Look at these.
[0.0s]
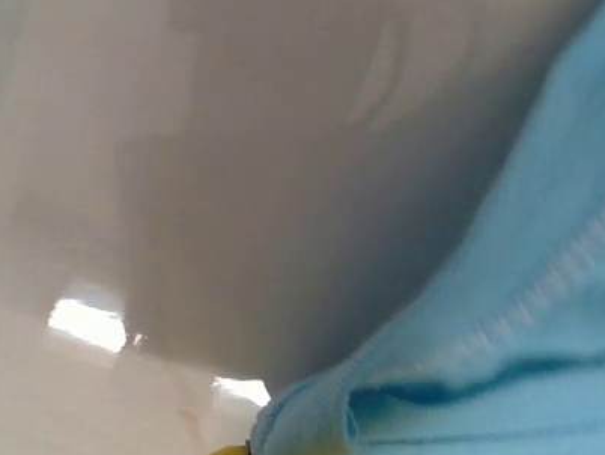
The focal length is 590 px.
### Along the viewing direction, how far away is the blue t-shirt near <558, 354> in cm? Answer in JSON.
{"result_cm": 10.7}

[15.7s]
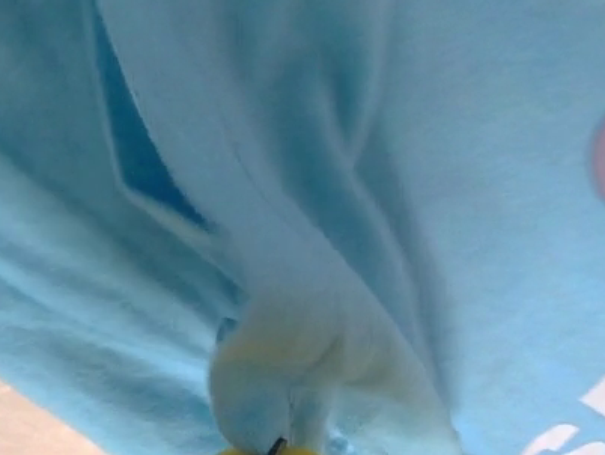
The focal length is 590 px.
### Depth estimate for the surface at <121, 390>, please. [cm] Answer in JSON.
{"result_cm": 11.3}

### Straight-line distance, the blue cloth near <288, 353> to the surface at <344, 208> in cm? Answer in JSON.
{"result_cm": 2.9}

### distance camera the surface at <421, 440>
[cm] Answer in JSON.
{"result_cm": 13.0}

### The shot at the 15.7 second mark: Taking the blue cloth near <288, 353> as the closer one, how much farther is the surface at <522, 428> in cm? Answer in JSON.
{"result_cm": 5.8}

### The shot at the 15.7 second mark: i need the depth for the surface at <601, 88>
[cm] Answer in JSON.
{"result_cm": 11.9}

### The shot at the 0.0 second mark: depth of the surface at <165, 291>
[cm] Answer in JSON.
{"result_cm": 10.1}

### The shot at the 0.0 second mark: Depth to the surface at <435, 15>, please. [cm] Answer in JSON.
{"result_cm": 8.9}

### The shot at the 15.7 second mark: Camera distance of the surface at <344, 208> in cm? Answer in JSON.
{"result_cm": 11.2}

